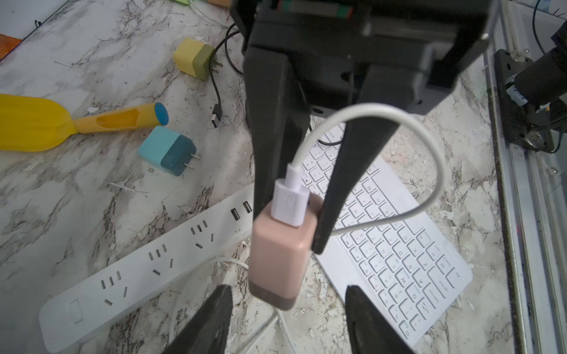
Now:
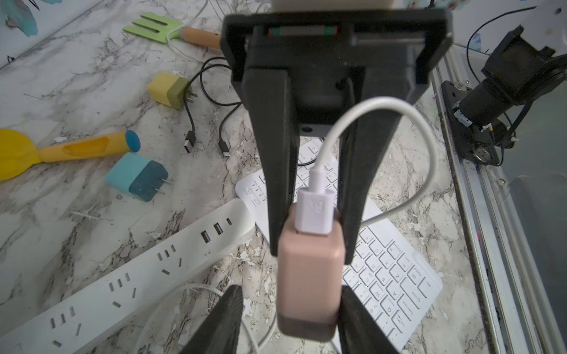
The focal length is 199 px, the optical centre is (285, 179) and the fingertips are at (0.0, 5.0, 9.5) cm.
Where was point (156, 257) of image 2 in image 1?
[189, 231]
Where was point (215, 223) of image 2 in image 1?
[244, 201]
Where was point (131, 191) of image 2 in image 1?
[163, 165]
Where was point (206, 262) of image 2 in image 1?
[236, 239]
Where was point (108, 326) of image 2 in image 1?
[150, 291]
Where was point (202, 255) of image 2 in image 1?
[232, 231]
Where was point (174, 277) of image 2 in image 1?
[207, 251]
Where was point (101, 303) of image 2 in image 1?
[143, 270]
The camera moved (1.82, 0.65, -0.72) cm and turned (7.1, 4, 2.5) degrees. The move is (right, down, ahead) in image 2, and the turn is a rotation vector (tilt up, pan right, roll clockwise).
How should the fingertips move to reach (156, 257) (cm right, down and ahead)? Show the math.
In image 1: (189, 231)
Lens distortion: small
Without the rotation = (189, 231) rotated by (-7.1, -4, -2.5) degrees = (170, 266)
Shift in x = 170 - 156 = 14 px
Pixels from centre = 170 - 285 = -115 px
Depth = (focal length * move right - pixels from centre * move ahead) / shift = (199 * 1.82 - (-115) * (-0.72)) / 14 = (362.18 - 82.8) / 14 = 279.38 / 14 = 20.0 cm
Right of the camera: about -13.1 cm
Down from the camera: about 7.3 cm
From the fingertips = (right, down, depth) - fingertips = (-13.1, 7.3, 20.0) - (0.0, 5.0, 9.5) = (-13.1, 2.3, 10.5) cm
Between the fingers? no
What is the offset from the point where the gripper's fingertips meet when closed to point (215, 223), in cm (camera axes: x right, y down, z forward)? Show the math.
In image 1: (244, 201)
Lens distortion: small
Without the rotation = (244, 201) rotated by (-7.1, -4, -2.5) degrees = (230, 229)
Shift in x = 230 - 215 = 15 px
Pixels from centre = 230 - 285 = -55 px
Depth = (focal length * move right - pixels from centre * move ahead) / shift = (199 * 1.82 - (-55) * (-0.72)) / 15 = (362.18 - 39.6) / 15 = 322.58 / 15 = 21.5 cm
Right of the camera: about -7.6 cm
Down from the camera: about 4.4 cm
From the fingertips = (right, down, depth) - fingertips = (-7.6, 4.4, 21.5) - (0.0, 5.0, 9.5) = (-7.6, -0.6, 12.0) cm
Between the fingers? no
